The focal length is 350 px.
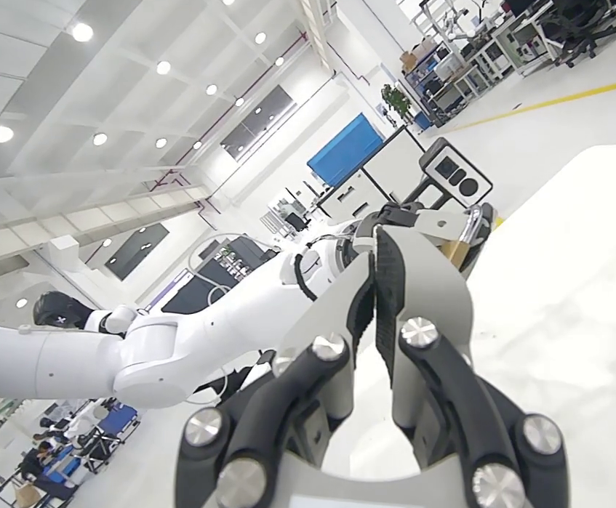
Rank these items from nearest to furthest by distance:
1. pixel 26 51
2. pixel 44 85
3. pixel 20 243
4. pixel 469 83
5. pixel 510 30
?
pixel 26 51
pixel 44 85
pixel 510 30
pixel 20 243
pixel 469 83

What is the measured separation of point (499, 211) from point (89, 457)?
625.4 centimetres

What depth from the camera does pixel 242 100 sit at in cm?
622.1

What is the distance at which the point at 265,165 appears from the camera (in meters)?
6.16

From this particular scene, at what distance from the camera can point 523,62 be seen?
4.62 m

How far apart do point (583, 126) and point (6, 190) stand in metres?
6.03

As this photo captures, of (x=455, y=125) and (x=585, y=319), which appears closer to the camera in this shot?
(x=585, y=319)

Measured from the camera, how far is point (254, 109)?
6.24 metres

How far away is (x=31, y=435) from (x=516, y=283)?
6.53 m

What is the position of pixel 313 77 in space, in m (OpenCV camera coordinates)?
(0.123, -3.176, 6.125)

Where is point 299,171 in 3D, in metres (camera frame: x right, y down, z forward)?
(-0.101, -1.463, 6.148)

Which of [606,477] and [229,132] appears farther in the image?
[229,132]

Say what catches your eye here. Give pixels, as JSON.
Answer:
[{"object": "padlock", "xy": [461, 246]}]

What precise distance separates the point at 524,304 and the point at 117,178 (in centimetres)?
649.2

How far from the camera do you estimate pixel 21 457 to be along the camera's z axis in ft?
15.80

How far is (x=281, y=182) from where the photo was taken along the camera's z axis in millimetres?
6173

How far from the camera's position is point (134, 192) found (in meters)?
6.46

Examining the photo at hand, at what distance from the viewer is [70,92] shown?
395.6 cm
